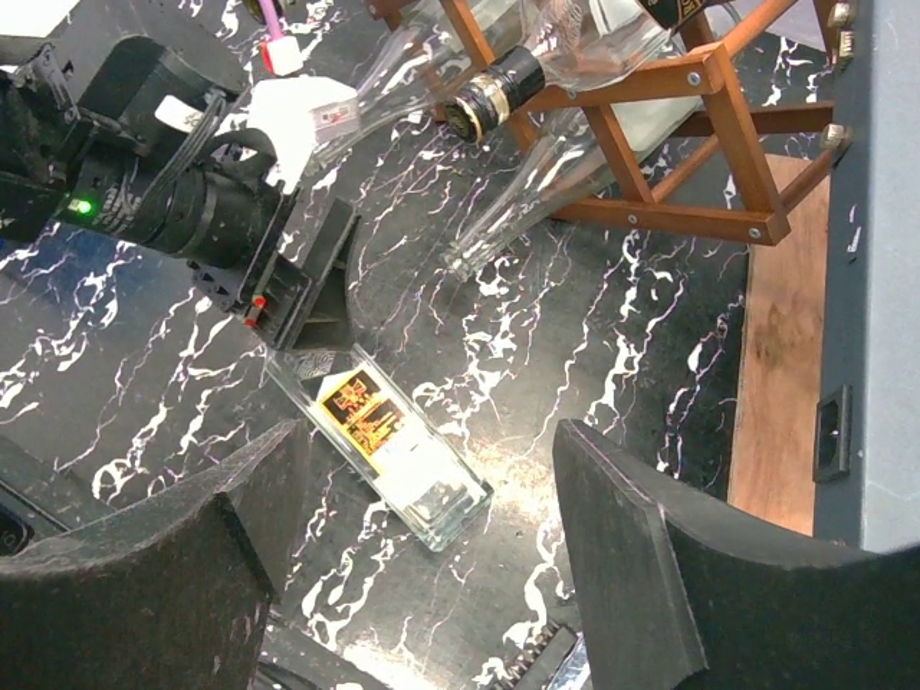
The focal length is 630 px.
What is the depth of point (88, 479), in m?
0.52
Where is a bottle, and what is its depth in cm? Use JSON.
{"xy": [591, 39], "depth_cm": 34.9}
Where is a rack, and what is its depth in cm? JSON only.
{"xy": [693, 75], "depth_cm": 33.1}
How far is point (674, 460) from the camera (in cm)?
49.1
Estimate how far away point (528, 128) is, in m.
0.52
